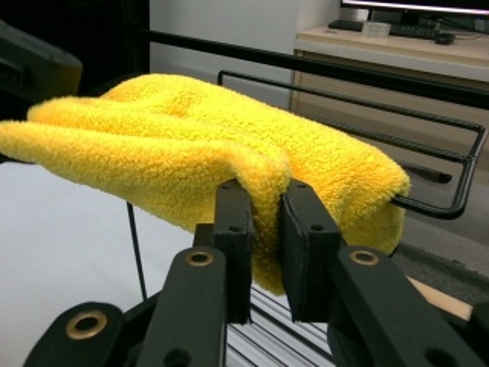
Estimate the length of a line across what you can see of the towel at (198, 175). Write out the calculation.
Physical span ~ 6.4 cm
Edge pixels: (174, 224), (239, 93)
Span in the image = sqrt((239 - 174)**2 + (224 - 93)**2) = 146 px
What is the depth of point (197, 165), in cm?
10.7
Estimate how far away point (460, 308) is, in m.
0.414
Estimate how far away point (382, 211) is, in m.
0.104
